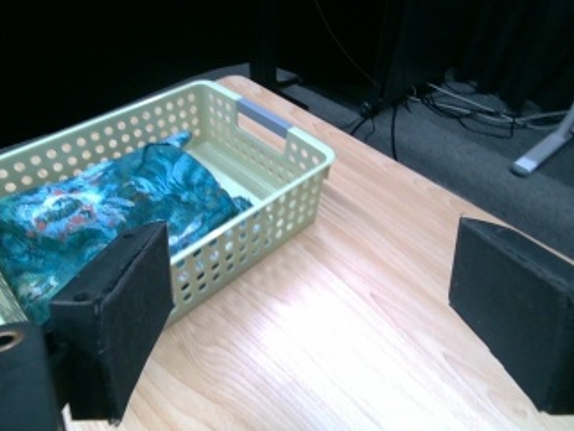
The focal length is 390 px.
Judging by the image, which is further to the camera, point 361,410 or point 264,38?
point 264,38

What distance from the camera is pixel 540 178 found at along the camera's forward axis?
5.033ft

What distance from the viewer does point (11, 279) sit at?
0.33 m

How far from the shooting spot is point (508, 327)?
0.08 m

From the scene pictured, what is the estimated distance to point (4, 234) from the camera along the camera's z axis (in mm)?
347

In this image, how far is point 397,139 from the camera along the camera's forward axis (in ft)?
5.53

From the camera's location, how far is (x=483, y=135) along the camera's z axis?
5.670 ft

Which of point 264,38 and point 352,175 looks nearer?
point 352,175

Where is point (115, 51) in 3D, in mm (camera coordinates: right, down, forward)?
(-641, -614, 1432)

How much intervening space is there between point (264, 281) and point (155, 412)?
0.452 ft

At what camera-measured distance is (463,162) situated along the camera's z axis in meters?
1.58

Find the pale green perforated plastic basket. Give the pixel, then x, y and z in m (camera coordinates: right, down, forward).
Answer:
(291, 193), at (0.004, -0.020, 0.341)

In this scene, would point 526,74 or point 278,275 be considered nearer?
point 278,275

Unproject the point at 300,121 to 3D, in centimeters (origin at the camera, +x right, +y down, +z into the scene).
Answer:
(1.9, -13.3, 55.3)

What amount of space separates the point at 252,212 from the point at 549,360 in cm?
24.8

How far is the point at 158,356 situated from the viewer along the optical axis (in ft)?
1.00

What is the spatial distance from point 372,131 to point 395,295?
1461 mm
